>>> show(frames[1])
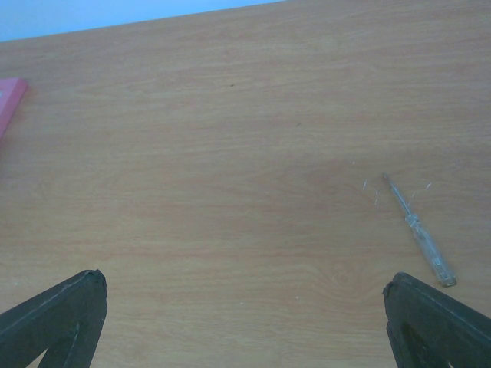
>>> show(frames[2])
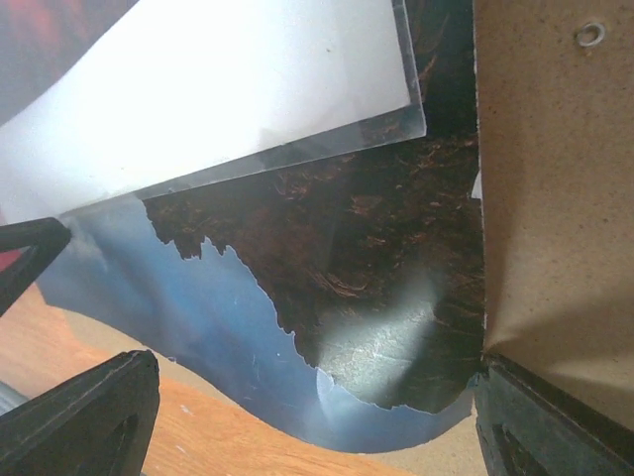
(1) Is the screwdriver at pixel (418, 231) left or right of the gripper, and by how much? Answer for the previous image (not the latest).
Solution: Right: 0.179 m
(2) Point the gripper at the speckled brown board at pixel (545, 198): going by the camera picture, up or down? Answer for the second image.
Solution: Up
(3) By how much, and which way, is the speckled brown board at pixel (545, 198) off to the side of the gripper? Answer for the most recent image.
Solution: Right: 0.046 m
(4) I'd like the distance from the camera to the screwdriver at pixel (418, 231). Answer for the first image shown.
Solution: 0.310 m
